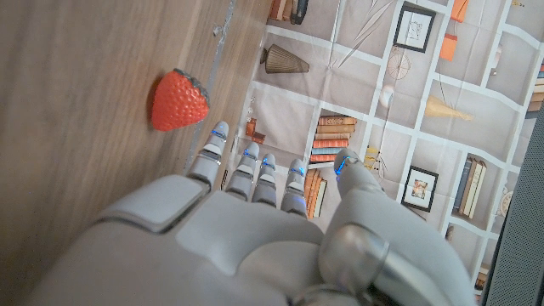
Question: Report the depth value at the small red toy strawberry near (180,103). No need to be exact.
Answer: 15 cm

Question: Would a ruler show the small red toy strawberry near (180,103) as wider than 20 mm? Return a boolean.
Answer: true

